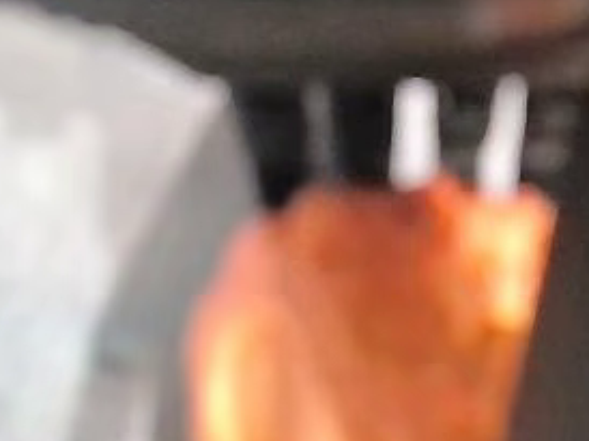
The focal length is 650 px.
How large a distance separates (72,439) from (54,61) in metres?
0.112

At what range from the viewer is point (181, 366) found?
0.189 meters

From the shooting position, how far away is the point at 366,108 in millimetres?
124

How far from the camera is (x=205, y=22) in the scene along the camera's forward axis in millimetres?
63

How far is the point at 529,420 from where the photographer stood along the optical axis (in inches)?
2.74

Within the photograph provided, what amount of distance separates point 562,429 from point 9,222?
0.549ft

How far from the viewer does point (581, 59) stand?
0.203 ft

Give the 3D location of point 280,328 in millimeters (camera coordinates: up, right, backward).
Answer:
(-20, -2, -121)

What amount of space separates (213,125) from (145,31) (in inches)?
6.57

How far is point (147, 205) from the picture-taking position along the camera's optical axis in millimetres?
212

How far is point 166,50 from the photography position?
71mm

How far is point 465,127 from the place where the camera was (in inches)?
4.41

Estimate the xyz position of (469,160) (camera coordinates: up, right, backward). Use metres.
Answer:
(0.011, 0.033, -0.120)

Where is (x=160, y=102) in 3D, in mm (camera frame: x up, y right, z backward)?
(38, -42, -229)

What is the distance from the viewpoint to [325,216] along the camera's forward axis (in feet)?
0.381
